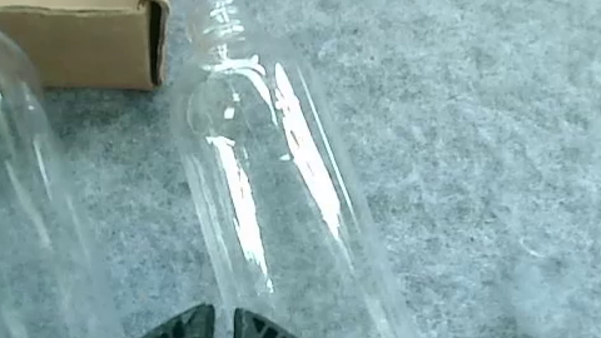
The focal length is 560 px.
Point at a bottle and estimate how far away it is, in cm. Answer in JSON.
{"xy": [288, 228], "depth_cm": 16.6}
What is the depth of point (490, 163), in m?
0.182
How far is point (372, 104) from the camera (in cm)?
18.3
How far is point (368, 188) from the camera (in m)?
0.173
